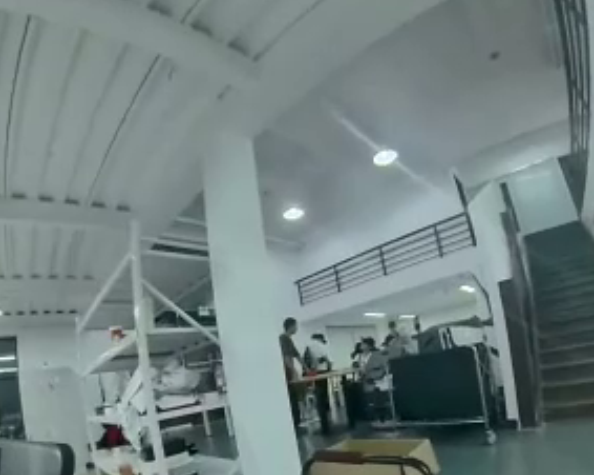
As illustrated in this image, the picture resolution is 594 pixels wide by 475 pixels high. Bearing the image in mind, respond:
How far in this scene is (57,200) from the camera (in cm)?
267.7

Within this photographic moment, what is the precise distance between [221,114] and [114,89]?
68.4 centimetres

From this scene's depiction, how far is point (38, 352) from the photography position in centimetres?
461.7

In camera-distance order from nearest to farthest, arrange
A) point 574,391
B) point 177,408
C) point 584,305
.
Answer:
1. point 177,408
2. point 574,391
3. point 584,305

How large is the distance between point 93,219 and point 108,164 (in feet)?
2.128

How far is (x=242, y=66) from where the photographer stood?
1870 mm

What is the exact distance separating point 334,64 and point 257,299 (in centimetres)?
134.0

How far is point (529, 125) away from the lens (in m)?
5.887

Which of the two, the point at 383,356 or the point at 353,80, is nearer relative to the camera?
the point at 383,356

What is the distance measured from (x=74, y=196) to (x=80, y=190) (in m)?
0.110

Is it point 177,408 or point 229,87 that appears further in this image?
point 229,87

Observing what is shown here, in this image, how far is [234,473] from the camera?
1364 millimetres

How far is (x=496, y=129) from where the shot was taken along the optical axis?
241.08 inches

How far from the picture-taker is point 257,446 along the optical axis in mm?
1345

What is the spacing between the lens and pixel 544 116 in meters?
5.619

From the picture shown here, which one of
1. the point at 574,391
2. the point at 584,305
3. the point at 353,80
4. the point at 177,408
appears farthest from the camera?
the point at 353,80

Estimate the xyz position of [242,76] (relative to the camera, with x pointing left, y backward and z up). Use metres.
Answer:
(0.311, -1.849, 0.917)

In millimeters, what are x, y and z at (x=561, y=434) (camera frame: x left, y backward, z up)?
(-1946, -1523, -1281)

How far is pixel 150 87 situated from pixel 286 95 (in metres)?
0.849

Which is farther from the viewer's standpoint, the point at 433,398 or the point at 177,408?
the point at 433,398

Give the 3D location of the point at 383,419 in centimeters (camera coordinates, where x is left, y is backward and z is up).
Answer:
(-97.4, -308.7, -202.2)

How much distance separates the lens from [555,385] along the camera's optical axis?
82.49 inches

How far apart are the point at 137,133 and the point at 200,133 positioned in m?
0.462
